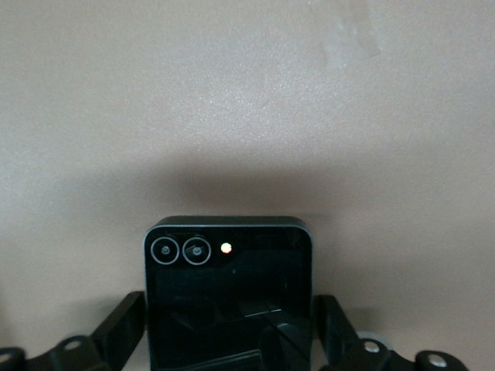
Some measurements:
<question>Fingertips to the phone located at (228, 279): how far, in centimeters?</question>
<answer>I estimate 4.6cm.</answer>
